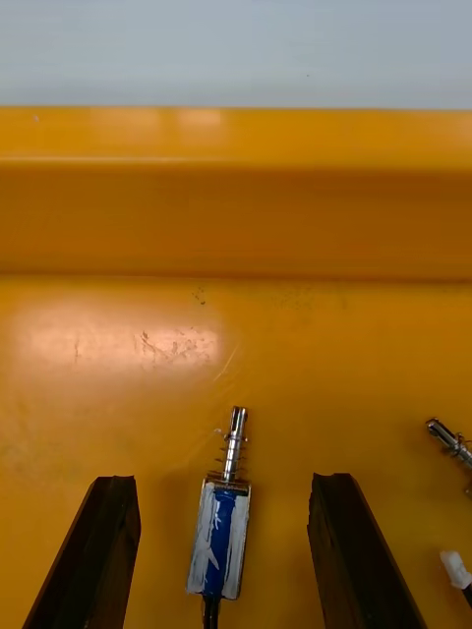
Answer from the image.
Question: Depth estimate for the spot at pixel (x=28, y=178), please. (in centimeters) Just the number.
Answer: 8.8

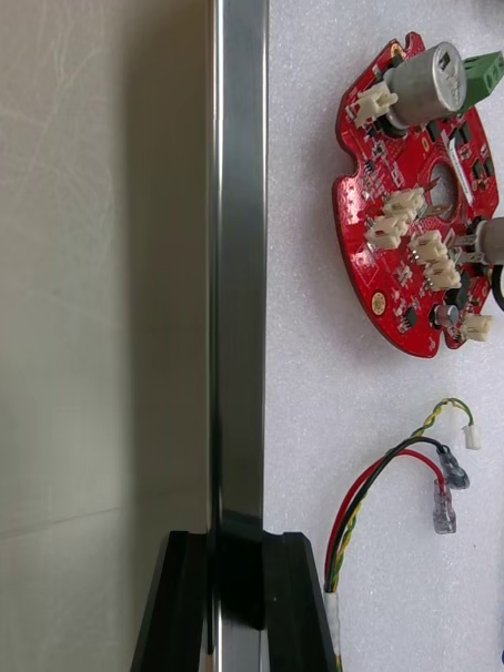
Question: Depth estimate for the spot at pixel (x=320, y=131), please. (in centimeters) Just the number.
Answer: 15.6

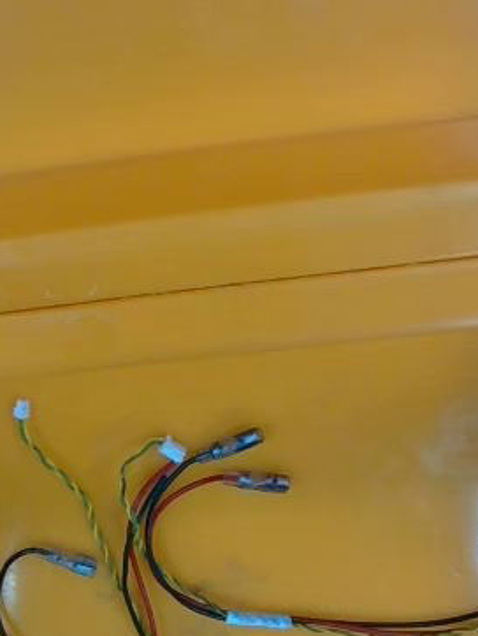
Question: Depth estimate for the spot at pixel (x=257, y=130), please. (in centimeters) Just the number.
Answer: 19.4

